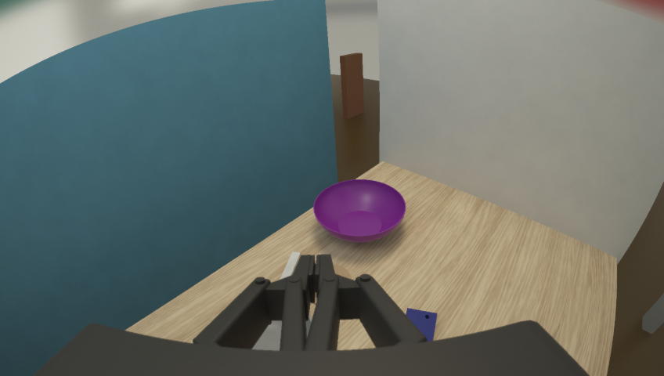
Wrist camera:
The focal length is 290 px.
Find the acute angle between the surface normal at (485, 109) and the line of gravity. roughly 90°
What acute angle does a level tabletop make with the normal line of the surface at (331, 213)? roughly 51°
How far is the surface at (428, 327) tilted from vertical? roughly 90°
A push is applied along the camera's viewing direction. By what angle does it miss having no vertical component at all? roughly 34°
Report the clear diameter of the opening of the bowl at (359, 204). roughly 178 mm
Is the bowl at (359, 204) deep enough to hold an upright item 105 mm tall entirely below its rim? no
